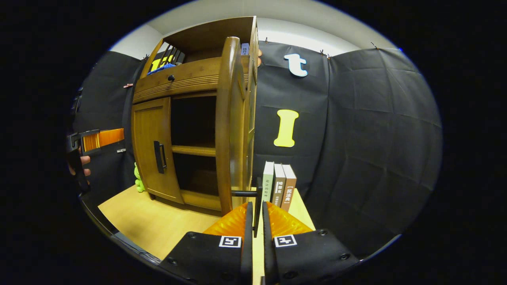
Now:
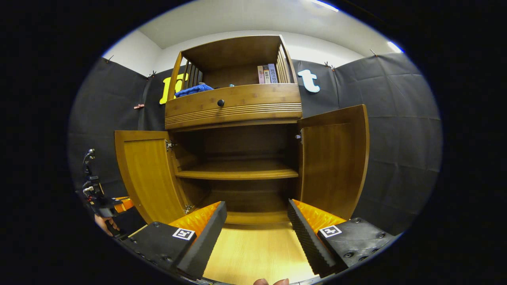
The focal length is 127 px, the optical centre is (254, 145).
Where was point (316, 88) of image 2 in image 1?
[303, 72]
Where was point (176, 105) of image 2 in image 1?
[143, 83]
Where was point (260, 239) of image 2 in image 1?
[204, 222]
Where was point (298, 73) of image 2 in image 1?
[284, 55]
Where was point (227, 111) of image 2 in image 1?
[176, 84]
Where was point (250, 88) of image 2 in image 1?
[200, 62]
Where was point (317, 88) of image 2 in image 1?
[305, 73]
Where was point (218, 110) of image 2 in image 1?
[169, 84]
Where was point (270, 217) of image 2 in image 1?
[217, 201]
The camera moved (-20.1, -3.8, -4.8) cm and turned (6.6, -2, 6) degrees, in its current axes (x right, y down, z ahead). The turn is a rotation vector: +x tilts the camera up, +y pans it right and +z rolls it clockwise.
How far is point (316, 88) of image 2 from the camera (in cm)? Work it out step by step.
In image 1: (303, 72)
Lens distortion: too large to triangulate
Depth ≈ 101.3 cm
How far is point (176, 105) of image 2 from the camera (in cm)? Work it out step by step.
In image 1: (143, 83)
Lens distortion: too large to triangulate
Depth ≈ 44.0 cm
